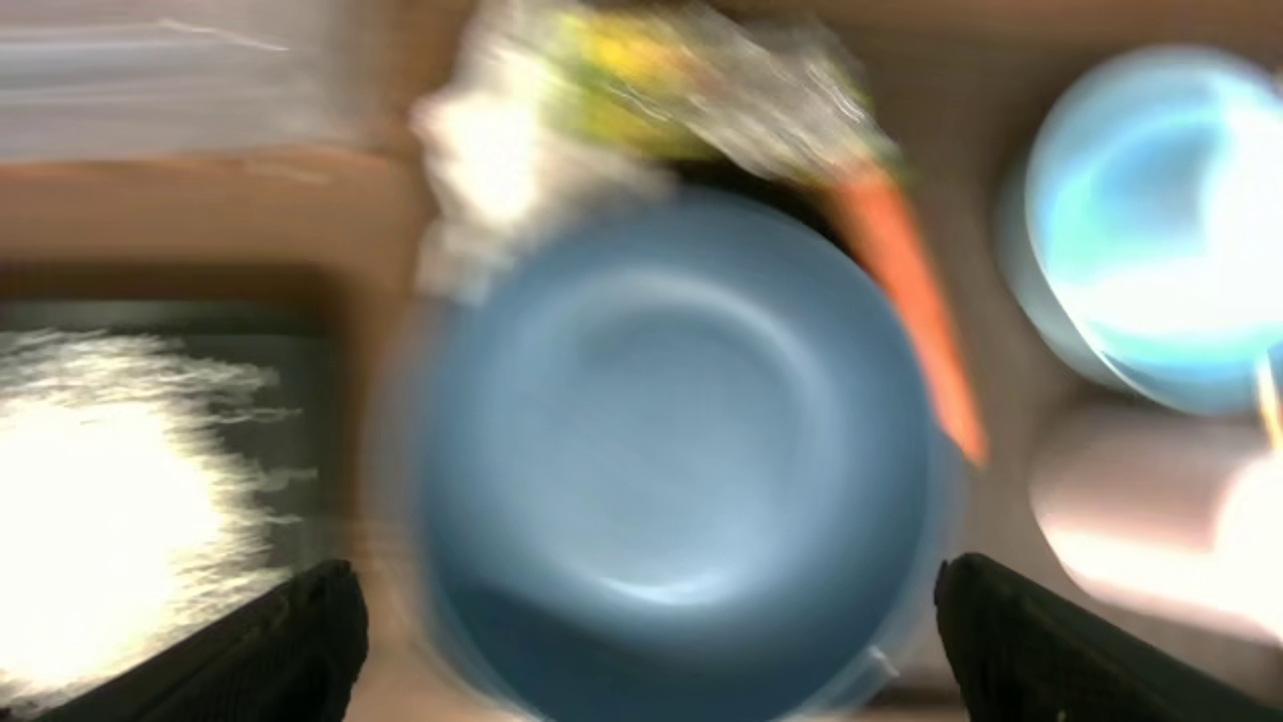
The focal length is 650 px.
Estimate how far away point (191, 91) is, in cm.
28.1
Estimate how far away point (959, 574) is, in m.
0.085
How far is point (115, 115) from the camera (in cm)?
28.0
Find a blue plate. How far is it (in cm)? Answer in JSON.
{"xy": [678, 512], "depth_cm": 27.4}
